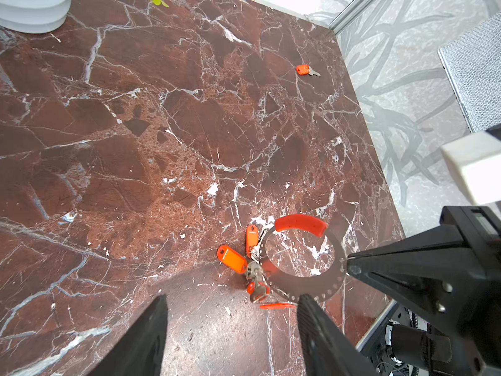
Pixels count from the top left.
Is the fingertip distance to the white ribbed pot at <26, 16> shorter than 20 centimetres? True or false?
Answer:
false
